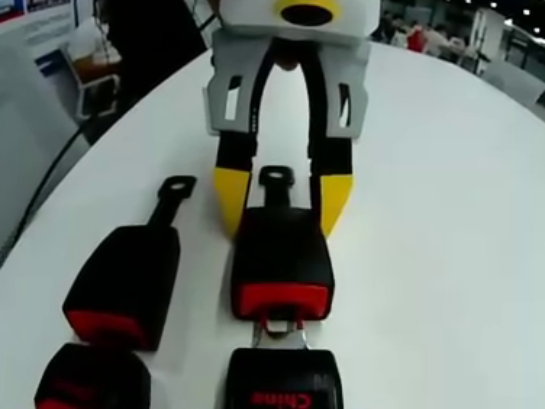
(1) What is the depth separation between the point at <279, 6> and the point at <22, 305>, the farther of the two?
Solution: 2.4 cm behind.
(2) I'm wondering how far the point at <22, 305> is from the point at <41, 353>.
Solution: Approximately 4.7 cm.
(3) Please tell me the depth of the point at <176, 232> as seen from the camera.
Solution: I'd say 18.2 cm.
